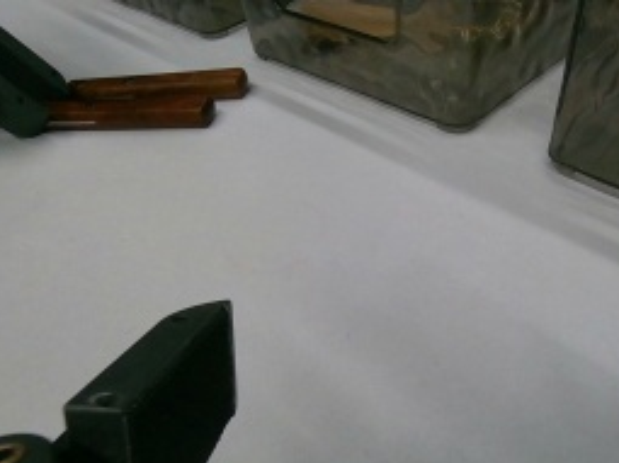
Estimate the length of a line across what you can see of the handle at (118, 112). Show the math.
Real span ~ 8.3 cm
Opposite edges: (49, 114), (212, 110)
Span in pixels = sqrt((212 - 49)**2 + (114 - 110)**2) = 163 px
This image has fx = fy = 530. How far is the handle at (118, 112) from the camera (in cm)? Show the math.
Depth = focal length * real span / span in pixels = 530 * 8.3 / 163 = 27.0 cm
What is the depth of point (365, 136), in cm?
23.6
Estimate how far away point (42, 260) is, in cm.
20.0
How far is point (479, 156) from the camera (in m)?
0.22
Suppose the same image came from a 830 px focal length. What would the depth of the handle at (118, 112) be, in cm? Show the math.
Depth = focal length * real span / span in pixels = 830 * 8.3 / 163 = 42.3 cm
